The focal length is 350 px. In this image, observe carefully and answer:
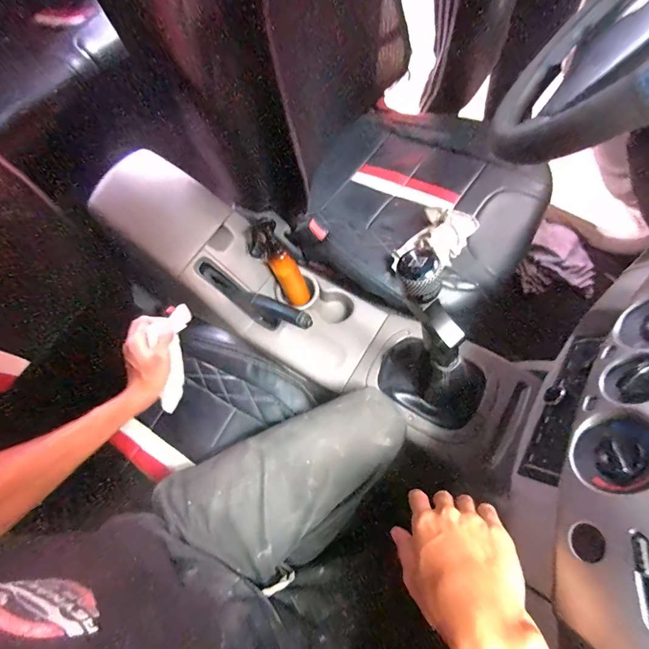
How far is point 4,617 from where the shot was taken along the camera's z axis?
0.196 metres

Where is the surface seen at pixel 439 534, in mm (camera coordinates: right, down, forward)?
(96, 175, 292)

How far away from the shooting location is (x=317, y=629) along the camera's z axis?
19.46 inches

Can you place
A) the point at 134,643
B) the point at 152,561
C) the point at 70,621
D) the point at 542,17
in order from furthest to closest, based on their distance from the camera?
the point at 542,17 > the point at 152,561 > the point at 134,643 > the point at 70,621

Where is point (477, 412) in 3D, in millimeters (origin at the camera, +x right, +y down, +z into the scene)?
(251, 144, 576)

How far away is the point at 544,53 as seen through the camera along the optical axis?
19.85 inches

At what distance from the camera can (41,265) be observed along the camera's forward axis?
1.805 ft

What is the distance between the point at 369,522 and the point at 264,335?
15.47 inches

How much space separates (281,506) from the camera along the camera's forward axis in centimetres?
48.1

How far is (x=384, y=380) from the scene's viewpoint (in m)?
0.626

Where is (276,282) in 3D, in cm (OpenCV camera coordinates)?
(-10.1, -8.9, 74.5)

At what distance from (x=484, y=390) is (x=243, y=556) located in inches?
17.18

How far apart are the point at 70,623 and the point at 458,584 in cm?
25.5

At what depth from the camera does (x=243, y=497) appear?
47.0cm

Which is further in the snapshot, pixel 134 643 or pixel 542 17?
pixel 542 17

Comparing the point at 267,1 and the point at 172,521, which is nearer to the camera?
the point at 172,521

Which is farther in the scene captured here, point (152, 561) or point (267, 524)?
point (267, 524)

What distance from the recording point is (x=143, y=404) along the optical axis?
1.725 ft

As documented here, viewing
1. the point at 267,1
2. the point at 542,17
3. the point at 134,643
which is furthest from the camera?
the point at 542,17

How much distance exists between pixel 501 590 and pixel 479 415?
0.360 meters

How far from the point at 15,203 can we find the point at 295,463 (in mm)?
523

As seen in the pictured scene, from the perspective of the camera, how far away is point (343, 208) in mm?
784

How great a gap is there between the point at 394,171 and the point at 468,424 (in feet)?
1.895
